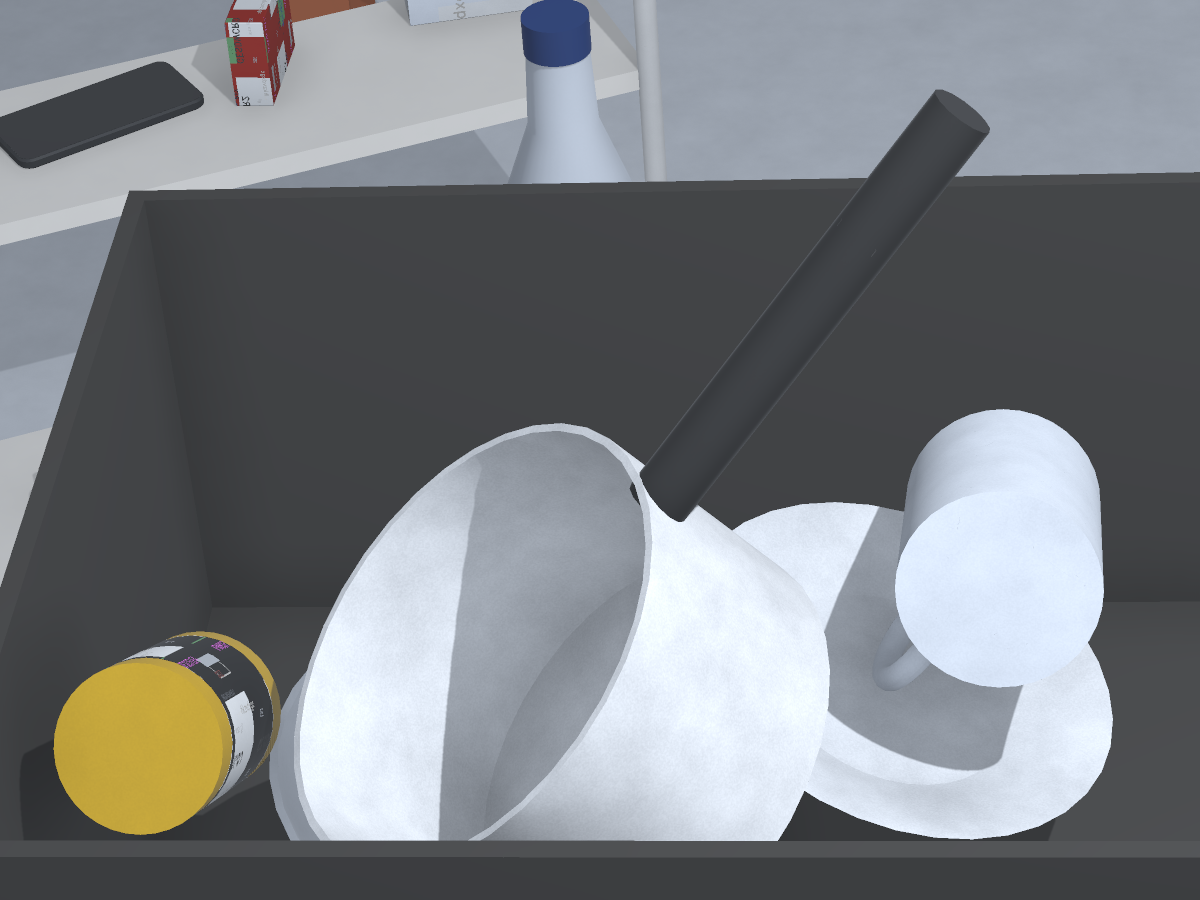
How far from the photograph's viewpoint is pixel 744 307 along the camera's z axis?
1.463 metres

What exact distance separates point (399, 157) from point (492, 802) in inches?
75.05

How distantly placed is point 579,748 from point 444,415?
0.395 m

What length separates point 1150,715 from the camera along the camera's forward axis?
4.863ft

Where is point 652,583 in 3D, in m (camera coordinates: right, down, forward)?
(0.017, 0.044, 1.150)

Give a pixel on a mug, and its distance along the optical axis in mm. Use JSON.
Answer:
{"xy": [996, 555], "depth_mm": 1312}

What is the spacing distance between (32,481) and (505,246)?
1.388 m

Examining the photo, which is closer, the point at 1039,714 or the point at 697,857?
the point at 697,857

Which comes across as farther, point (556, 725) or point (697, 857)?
point (556, 725)

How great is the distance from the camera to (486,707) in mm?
1309

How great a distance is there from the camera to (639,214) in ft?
4.722

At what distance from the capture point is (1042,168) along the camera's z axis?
307.8 cm

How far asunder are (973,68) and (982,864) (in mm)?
2178

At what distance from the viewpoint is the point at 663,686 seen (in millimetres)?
1148

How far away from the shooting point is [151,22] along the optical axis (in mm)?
3389

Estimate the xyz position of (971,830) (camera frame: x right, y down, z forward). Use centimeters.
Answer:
(14.1, 14.4, 133.4)

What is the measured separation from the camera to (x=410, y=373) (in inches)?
58.88

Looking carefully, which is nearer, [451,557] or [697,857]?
[697,857]
